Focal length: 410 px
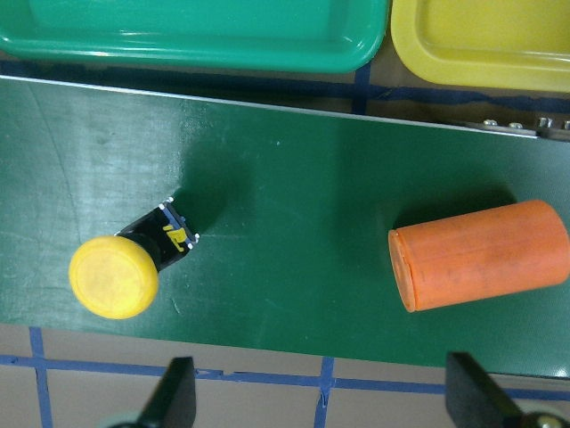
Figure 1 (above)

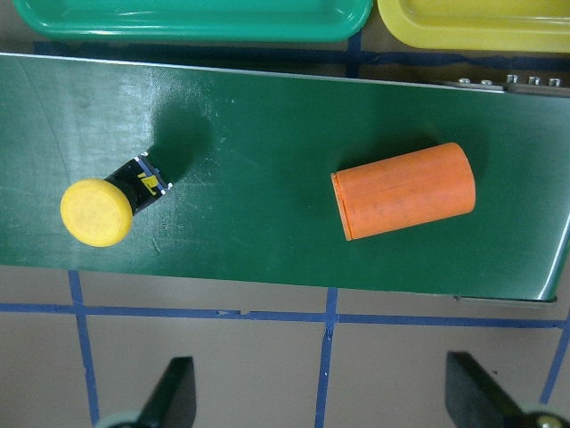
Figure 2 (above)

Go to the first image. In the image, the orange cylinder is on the right.
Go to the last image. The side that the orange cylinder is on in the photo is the right.
